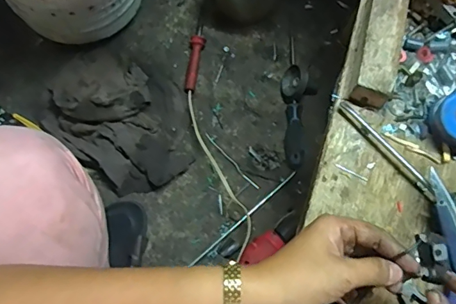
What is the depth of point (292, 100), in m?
0.79
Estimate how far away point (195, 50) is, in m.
0.85
